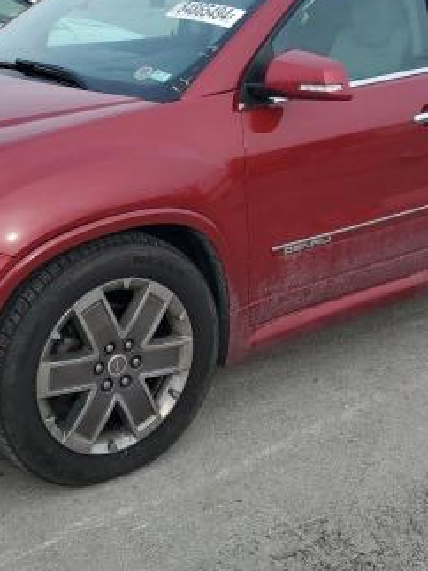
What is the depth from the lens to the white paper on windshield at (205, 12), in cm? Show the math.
Edge pixels: (171, 7), (239, 19)
Physical size parallel to the image plane ≈ 25.5 cm
Size in the image = √((239 - 171)² + (19 - 7)²) = 69 px
Focal length ≈ 940 px
Distance = focal length × physical size / size in the image = 940 × 25.5 / 69 = 347.4 cm
